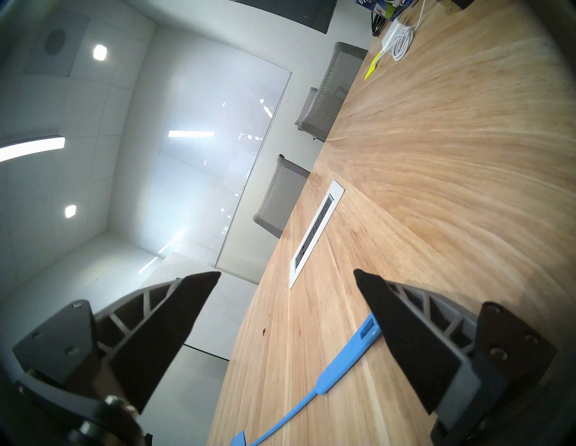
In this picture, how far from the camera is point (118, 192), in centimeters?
296.8 centimeters
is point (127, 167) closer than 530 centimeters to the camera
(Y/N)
Y
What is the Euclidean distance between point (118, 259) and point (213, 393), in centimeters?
217.7 centimeters
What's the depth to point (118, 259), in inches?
109.3 inches
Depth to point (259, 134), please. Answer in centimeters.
261.9 centimeters
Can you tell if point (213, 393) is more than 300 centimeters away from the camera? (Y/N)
N
